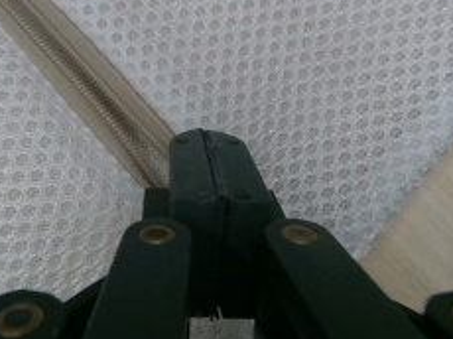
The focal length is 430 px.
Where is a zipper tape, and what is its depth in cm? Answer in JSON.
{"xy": [46, 32], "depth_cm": 10.0}
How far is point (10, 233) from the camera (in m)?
0.092
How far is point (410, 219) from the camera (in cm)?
11.0
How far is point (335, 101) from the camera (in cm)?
9.3
